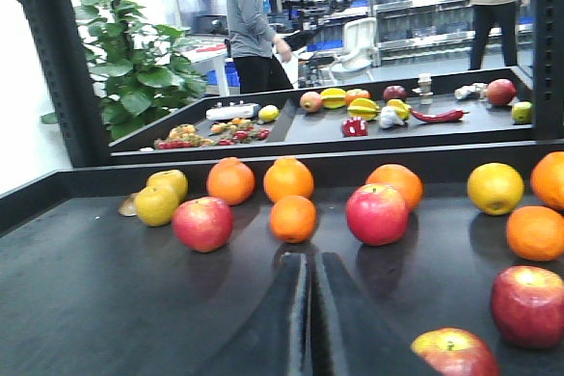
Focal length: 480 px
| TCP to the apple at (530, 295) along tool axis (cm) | 29 |
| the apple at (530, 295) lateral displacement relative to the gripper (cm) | right by 22 |
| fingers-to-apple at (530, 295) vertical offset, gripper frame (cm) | down by 21 |
